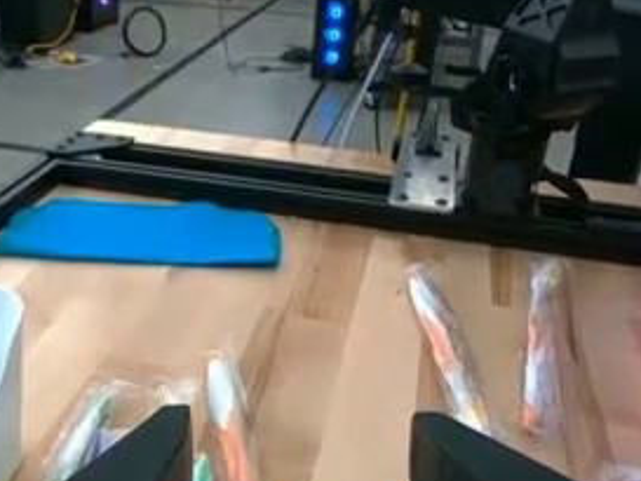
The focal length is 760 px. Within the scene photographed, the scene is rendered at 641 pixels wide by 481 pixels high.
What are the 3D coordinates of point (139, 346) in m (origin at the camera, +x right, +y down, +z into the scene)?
(-0.106, 0.061, 0.431)

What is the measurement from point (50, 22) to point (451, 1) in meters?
3.793

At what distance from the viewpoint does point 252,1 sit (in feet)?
18.018

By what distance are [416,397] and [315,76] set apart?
3.802 m

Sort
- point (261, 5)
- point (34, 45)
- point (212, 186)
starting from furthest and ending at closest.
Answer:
point (261, 5), point (34, 45), point (212, 186)

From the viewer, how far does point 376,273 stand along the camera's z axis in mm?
541

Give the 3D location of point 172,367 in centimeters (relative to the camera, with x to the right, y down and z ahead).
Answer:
(-8.4, 7.1, 41.7)

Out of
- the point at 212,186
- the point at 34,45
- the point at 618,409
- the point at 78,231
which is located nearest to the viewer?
the point at 618,409

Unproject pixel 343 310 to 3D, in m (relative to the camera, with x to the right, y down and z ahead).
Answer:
(0.014, 0.046, 0.490)

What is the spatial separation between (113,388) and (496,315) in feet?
0.823

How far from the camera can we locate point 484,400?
41.5 cm

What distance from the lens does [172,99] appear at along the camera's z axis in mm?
3697

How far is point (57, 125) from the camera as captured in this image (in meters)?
3.249

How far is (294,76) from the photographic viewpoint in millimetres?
4165

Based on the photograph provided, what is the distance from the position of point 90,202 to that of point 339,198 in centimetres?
19.9

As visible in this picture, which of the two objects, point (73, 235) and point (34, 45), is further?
point (34, 45)

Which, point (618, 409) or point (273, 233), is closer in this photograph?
point (618, 409)

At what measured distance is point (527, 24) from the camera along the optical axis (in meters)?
0.539

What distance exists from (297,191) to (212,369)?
0.814 feet

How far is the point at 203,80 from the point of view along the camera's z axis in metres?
3.976

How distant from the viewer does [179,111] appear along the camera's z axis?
11.576 feet

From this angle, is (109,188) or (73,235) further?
(109,188)

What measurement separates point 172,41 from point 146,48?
18.8 centimetres
